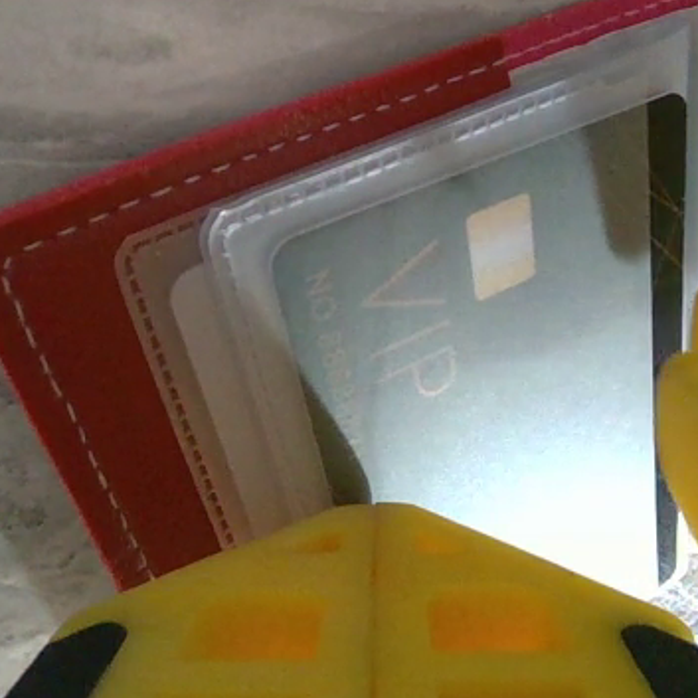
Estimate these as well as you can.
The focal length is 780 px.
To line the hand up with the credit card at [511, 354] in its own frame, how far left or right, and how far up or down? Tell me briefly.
Move 1.7 centimetres right and 2.0 centimetres up.
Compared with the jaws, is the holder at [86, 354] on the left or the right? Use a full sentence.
In the photo, the holder at [86, 354] is found to the left of the gripper.
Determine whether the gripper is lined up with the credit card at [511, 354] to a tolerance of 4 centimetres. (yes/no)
yes
